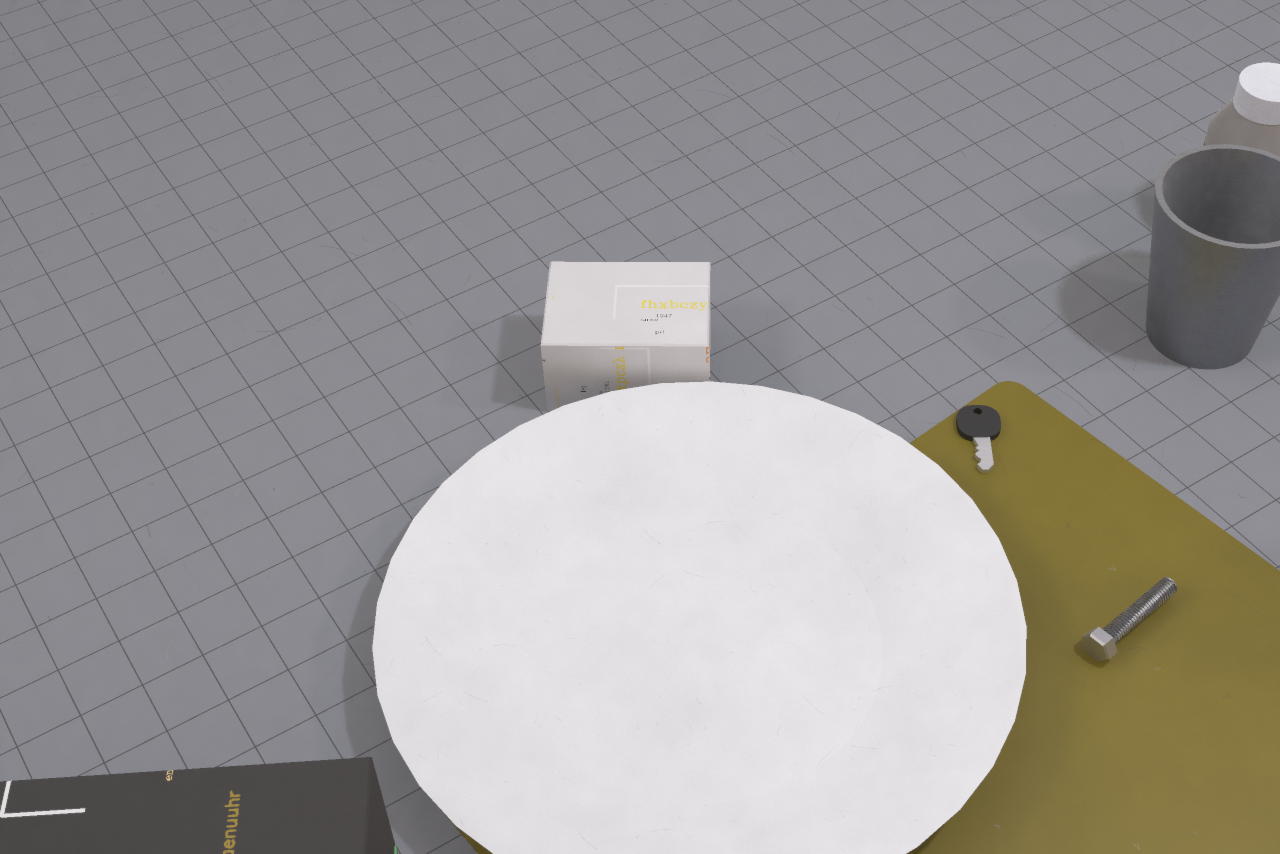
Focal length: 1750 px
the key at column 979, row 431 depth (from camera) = 78.4 centimetres.
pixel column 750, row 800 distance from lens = 66.0 centimetres.
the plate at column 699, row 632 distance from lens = 71.4 centimetres.
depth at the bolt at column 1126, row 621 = 70.4 centimetres.
